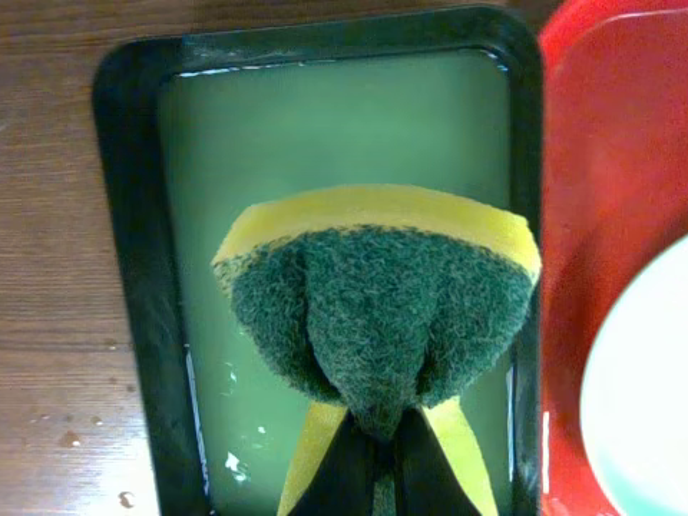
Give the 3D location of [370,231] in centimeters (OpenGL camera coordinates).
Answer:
(0.5, 0.5, -8.1)

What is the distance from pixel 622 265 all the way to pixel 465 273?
6.53 inches

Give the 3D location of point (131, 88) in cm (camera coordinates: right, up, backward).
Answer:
(-9.7, 7.8, -22.2)

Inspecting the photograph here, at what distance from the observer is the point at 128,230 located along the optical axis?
0.227 meters

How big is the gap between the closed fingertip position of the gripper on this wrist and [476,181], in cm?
14.9

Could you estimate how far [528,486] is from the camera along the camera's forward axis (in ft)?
0.717

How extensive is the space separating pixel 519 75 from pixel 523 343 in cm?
12.0

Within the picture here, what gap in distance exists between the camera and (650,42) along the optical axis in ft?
0.619

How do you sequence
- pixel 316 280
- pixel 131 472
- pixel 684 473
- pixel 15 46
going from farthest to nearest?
pixel 131 472, pixel 15 46, pixel 684 473, pixel 316 280

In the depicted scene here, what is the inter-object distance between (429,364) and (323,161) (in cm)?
15.6

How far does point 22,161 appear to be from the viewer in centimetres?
27.1

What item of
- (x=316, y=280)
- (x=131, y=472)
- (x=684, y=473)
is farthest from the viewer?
(x=131, y=472)

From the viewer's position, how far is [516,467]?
0.231 m

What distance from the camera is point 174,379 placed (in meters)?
0.253

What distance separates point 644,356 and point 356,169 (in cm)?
16.6

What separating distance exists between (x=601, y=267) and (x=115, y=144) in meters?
0.232

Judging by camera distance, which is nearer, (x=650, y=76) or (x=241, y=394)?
(x=650, y=76)

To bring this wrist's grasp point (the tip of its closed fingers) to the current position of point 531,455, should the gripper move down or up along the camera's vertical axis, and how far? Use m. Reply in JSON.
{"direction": "down", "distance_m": 0.059}

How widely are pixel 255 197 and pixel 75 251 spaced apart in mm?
114

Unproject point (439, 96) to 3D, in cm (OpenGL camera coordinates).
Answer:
(4.4, 7.4, -21.1)

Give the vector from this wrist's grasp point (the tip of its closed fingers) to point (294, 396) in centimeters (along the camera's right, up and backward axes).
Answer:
(-3.5, -4.1, -16.2)

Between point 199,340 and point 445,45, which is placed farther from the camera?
point 199,340

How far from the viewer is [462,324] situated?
0.088 meters

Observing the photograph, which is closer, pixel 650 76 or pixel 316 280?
pixel 316 280

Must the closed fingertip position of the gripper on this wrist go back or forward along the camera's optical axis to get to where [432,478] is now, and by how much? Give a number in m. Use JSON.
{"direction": "back", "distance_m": 0.031}

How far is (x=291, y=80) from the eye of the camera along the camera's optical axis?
0.736 ft

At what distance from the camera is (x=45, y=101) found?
262 millimetres
